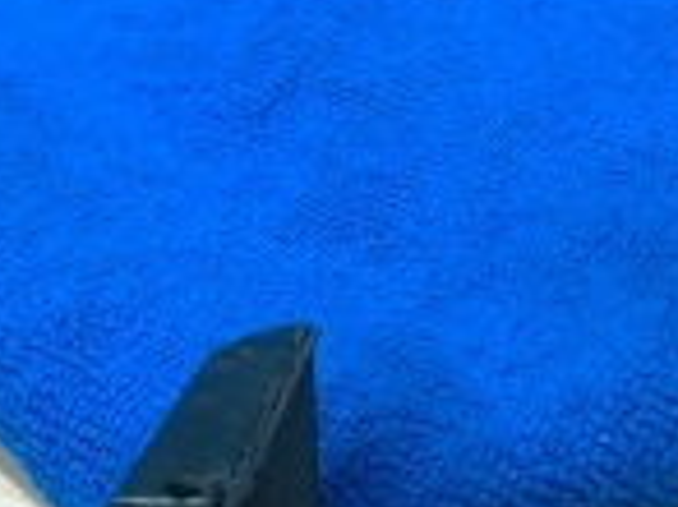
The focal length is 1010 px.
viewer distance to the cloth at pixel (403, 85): 15.5 cm.
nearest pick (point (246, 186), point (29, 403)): Point (29, 403).
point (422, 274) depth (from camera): 12.4 cm.
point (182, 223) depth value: 14.2 cm.
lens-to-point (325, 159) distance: 14.7 cm.
